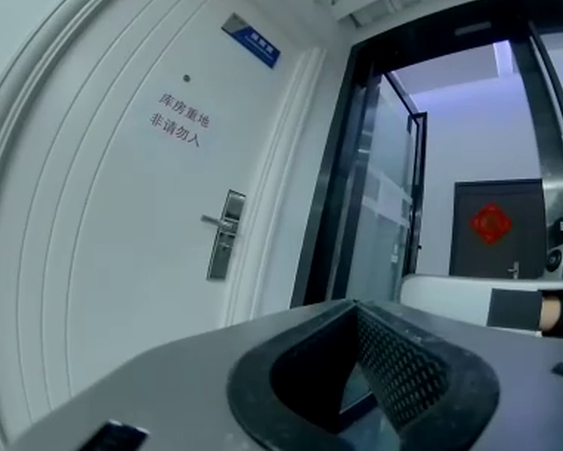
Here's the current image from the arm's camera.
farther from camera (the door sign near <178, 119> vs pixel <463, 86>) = pixel <463, 86>
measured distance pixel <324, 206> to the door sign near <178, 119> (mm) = 680
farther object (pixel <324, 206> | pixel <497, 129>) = pixel <497, 129>
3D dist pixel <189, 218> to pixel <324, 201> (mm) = 560
